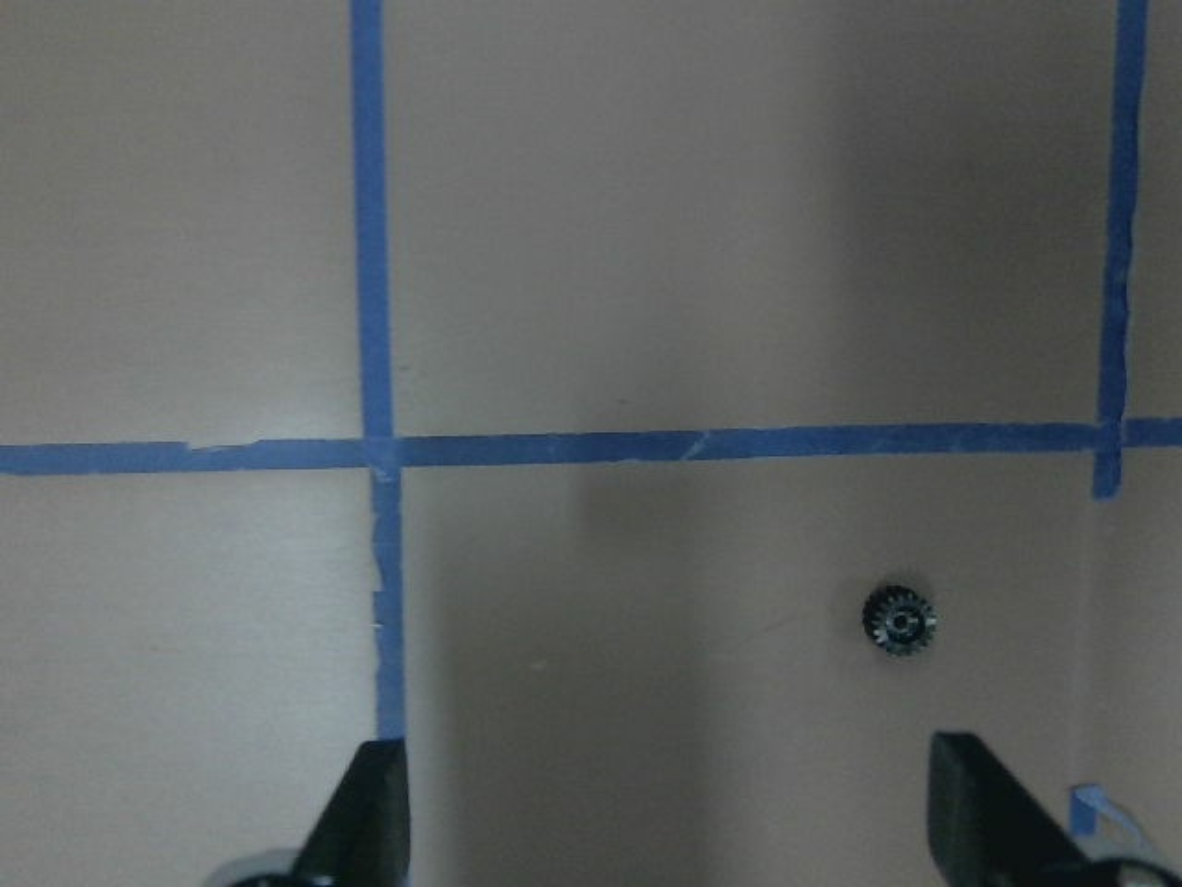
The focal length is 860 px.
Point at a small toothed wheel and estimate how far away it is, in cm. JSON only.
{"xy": [896, 618], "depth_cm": 28.9}
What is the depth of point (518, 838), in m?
0.298
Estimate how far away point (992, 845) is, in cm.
12.1
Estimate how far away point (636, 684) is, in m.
0.293
